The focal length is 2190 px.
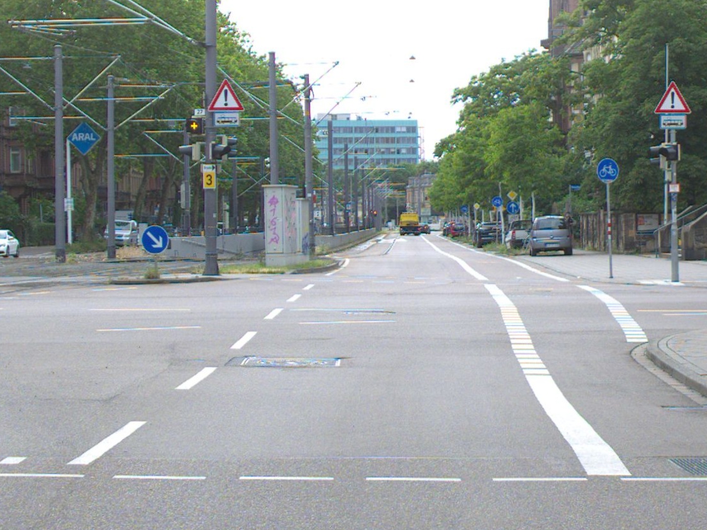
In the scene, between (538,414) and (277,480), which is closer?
(277,480)

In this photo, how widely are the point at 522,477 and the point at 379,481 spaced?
0.83 m

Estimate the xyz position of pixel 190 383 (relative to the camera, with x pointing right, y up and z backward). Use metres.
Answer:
(-1.45, -1.05, -19.46)

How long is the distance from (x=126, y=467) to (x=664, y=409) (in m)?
6.21

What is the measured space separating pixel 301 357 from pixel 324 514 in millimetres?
12574

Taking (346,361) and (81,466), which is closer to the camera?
(81,466)

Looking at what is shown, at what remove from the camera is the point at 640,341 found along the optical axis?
26.1m

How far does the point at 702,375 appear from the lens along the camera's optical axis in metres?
20.6

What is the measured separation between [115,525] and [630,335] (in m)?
17.4

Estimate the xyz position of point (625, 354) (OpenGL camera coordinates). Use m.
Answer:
(3.03, -0.99, -24.25)

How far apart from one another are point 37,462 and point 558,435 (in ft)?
12.7

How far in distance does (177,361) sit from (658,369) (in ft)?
16.0

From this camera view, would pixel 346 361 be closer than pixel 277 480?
No

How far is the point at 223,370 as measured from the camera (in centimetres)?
2143

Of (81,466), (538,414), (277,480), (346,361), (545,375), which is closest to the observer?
(277,480)

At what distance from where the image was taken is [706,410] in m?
18.1

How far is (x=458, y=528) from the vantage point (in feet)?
34.0

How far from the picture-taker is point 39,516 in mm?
10665

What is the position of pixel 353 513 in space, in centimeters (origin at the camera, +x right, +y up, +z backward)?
(0, -123, -1087)

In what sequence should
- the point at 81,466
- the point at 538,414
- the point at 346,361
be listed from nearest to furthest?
the point at 81,466, the point at 538,414, the point at 346,361

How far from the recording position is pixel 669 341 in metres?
25.9

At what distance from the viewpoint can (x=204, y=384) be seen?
19524 millimetres

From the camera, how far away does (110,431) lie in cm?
1513
